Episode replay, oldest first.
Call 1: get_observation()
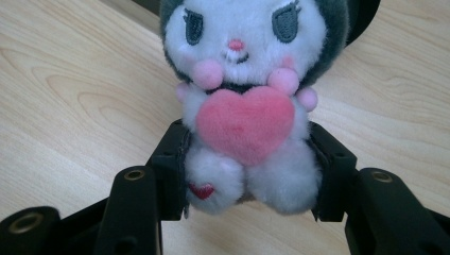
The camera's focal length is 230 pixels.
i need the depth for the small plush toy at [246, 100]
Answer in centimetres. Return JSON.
{"value_cm": 6.3}
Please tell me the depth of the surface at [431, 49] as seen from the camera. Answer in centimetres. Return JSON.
{"value_cm": 21.0}
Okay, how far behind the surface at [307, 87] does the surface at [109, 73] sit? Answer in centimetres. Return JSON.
{"value_cm": 11.5}
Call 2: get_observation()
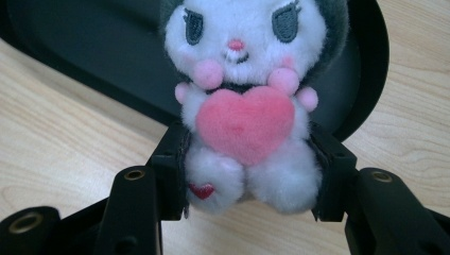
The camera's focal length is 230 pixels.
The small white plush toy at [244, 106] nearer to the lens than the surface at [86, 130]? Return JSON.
{"value": true}
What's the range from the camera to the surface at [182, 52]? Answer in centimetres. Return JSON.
{"value_cm": 7.1}
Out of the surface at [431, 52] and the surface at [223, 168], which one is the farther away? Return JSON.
{"value": "surface at [431, 52]"}
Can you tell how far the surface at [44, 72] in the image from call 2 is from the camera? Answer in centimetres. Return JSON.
{"value_cm": 17.6}
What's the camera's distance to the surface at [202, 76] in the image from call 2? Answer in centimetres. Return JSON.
{"value_cm": 6.6}
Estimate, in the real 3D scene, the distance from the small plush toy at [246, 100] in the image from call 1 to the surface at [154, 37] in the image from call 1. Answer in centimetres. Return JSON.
{"value_cm": 16.5}
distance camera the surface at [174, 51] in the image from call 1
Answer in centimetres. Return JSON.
{"value_cm": 7.2}
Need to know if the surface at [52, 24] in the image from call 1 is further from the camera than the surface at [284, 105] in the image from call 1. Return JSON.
{"value": true}
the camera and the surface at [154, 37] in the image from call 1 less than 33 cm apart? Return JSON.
{"value": true}
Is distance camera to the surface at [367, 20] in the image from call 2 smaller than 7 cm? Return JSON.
{"value": false}
